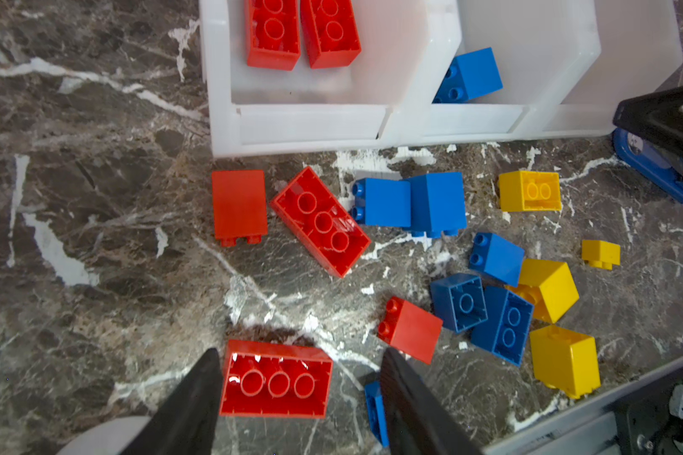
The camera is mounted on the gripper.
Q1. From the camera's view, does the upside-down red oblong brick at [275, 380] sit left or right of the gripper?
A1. left

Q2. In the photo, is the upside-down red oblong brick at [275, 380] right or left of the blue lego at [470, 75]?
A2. left

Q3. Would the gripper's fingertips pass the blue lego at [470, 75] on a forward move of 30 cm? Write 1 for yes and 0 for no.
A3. 1

